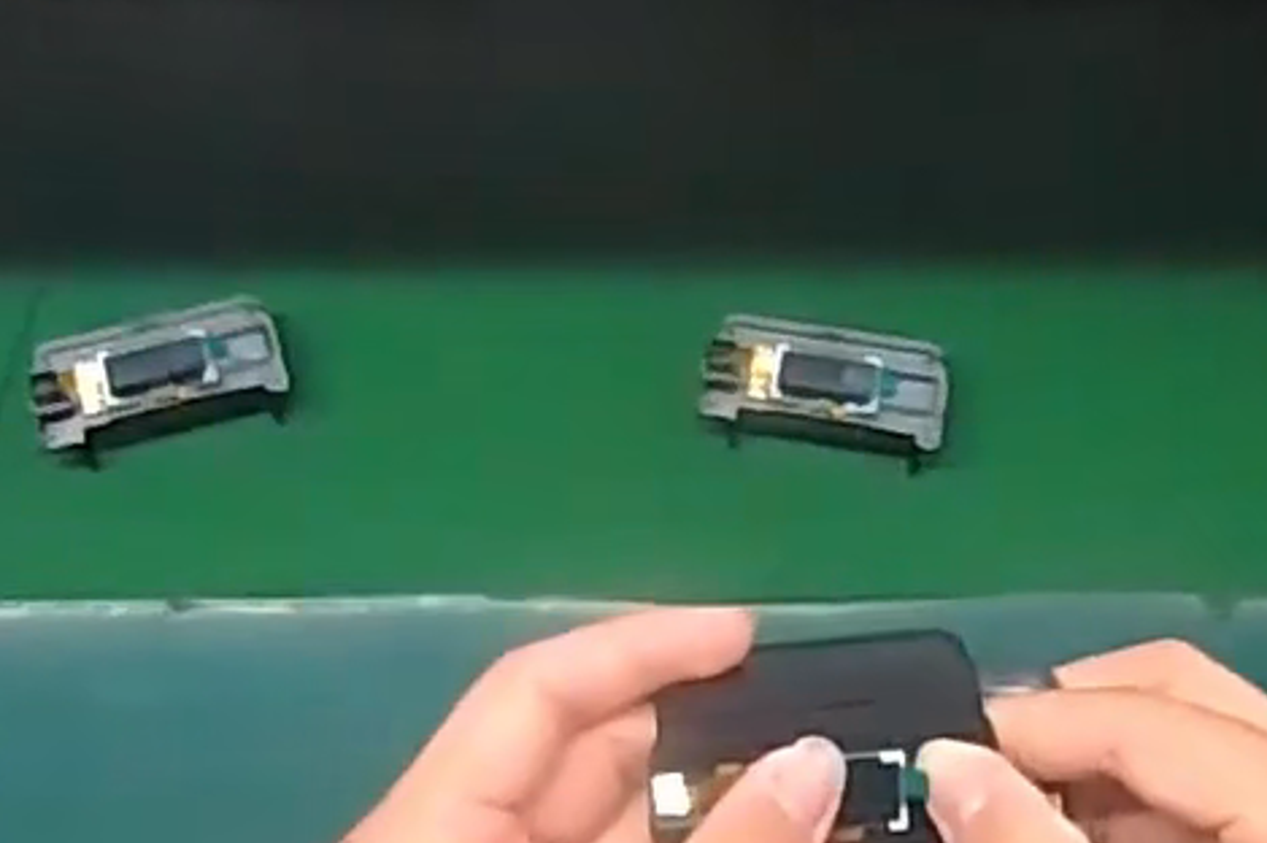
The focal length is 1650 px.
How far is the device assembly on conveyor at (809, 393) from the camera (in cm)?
48.8
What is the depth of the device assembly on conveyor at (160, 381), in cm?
49.1
